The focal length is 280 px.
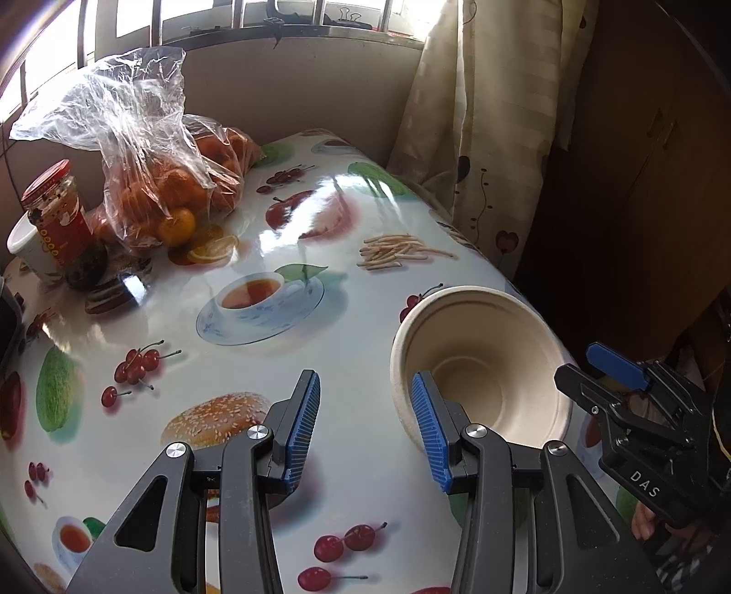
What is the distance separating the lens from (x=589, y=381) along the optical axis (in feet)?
0.398

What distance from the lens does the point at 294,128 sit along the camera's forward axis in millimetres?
432

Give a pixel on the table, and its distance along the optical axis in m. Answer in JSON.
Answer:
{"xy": [357, 283], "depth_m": 0.241}

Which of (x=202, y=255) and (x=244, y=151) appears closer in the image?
(x=202, y=255)

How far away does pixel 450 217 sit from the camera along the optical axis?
436 millimetres

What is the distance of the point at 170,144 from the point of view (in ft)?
0.667

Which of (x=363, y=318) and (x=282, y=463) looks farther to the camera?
(x=363, y=318)

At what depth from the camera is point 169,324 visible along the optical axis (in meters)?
0.191

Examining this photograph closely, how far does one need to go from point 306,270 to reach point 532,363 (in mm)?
201

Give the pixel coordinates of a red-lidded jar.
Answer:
[57, 214]

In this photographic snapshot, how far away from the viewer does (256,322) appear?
0.677ft

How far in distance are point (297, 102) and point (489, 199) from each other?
373mm

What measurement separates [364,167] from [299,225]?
5.72 inches

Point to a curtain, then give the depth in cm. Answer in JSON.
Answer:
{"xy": [484, 114], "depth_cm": 30.6}

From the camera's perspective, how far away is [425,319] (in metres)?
0.174

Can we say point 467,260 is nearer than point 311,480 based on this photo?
No

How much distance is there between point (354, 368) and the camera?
0.196 meters

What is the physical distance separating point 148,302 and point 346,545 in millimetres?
246

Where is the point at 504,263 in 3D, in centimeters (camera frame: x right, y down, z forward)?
(24.8, -7.6, 44.7)

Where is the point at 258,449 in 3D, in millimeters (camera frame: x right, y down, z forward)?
(-31, 42, 71)

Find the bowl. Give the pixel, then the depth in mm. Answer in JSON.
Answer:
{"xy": [484, 366], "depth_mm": 201}
